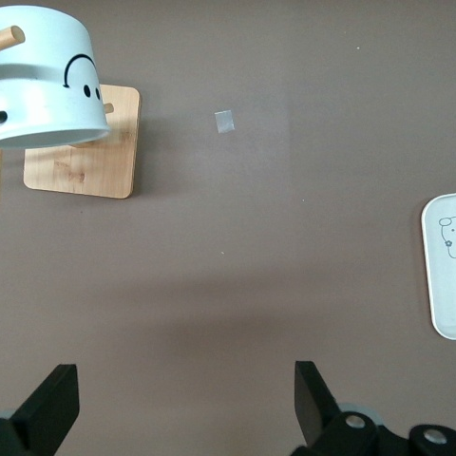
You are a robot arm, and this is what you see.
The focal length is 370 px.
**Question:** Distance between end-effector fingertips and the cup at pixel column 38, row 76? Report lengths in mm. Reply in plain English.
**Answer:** Distance from the fingertips to the cup at pixel column 38, row 76: 224 mm.

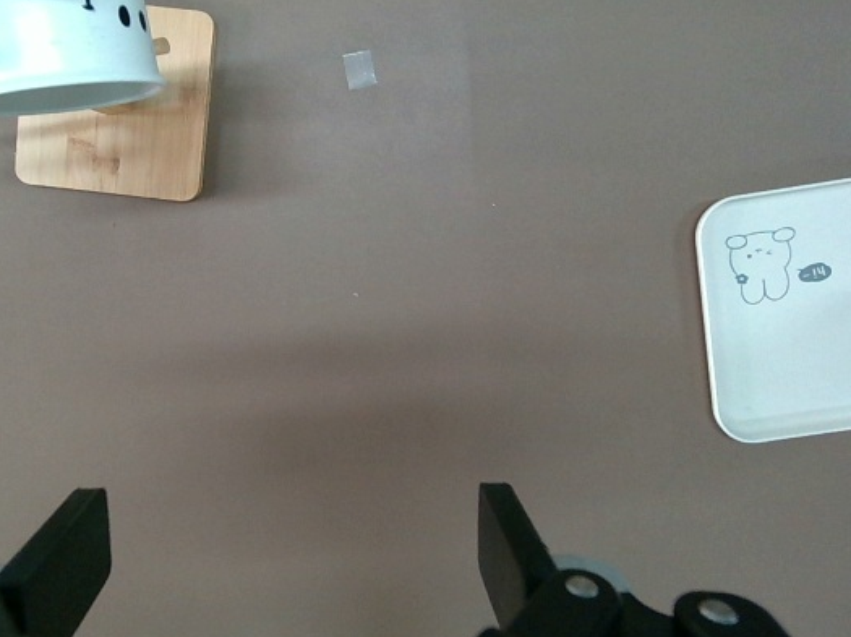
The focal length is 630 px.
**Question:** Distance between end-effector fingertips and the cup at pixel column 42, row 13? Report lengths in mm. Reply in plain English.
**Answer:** Distance from the fingertips to the cup at pixel column 42, row 13: 218 mm.

